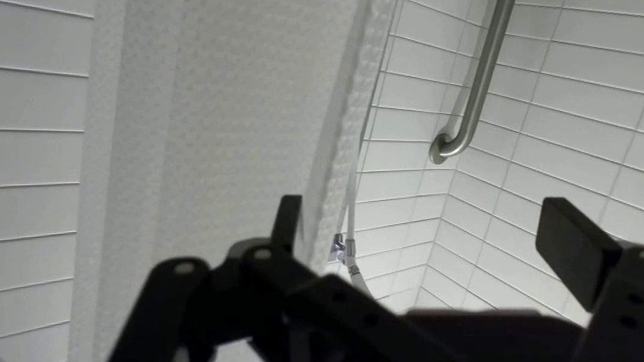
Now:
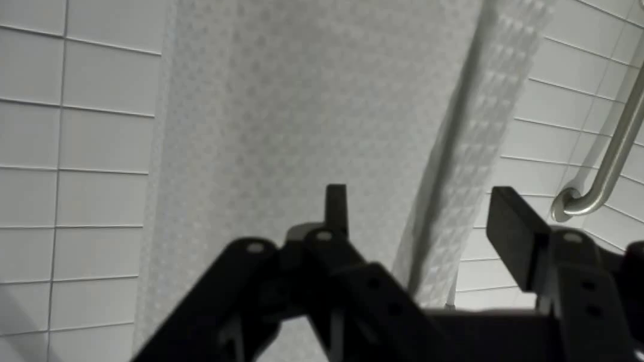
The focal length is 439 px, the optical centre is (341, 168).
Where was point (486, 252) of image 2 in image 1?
[379, 195]
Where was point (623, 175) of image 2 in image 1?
[481, 120]
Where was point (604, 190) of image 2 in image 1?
[468, 133]
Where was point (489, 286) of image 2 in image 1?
[384, 223]
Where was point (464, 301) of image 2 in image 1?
[362, 240]
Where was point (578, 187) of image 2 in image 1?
[449, 133]
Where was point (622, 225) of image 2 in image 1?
[485, 161]
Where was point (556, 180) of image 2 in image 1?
[432, 127]
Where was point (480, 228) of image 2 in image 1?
[372, 173]
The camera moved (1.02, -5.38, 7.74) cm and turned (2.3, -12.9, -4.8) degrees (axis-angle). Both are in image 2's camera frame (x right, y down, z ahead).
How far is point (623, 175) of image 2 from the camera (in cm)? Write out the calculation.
Match in image 1: (481, 120)
Lens distortion: small
With the camera's turn undone = (481, 120) rotated by (-2.3, 12.9, 4.8) degrees = (603, 151)
Shift in y = 151 - 175 = -24 px
Pixels from centre = 151 - 168 = -17 px
Depth = (focal length · move down - pixels from centre · move ahead) / shift = (439 · (-5.38) - (-17) · 7.74) / (-24) = (-2361.82 - (-131.58)) / (-24) = -2230.24 / (-24) = 92.9 cm
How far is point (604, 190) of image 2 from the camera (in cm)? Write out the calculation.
Match in image 1: (468, 133)
Lens distortion: small
With the camera's turn undone = (468, 133) rotated by (-2.3, 12.9, 4.8) degrees = (586, 164)
Shift in y = 164 - 190 = -26 px
Pixels from centre = 164 - 168 = -4 px
Depth = (focal length · move down - pixels from centre · move ahead) / shift = (439 · (-5.38) - (-4) · 7.74) / (-26) = (-2361.82 - (-30.96)) / (-26) = -2330.86 / (-26) = 89.6 cm
